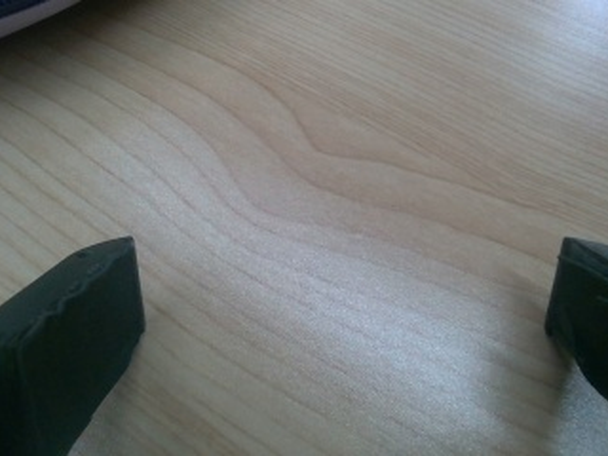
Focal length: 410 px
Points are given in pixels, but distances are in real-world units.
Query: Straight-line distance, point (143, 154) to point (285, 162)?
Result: 4.1 centimetres
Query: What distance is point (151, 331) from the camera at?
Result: 9.6 centimetres
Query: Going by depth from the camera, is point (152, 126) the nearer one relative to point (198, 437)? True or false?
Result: false
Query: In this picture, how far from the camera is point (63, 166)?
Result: 11.8 centimetres
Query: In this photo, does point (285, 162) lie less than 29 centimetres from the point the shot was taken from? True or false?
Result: true
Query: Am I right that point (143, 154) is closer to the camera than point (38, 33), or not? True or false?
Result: true
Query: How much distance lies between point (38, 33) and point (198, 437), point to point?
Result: 14.3 centimetres
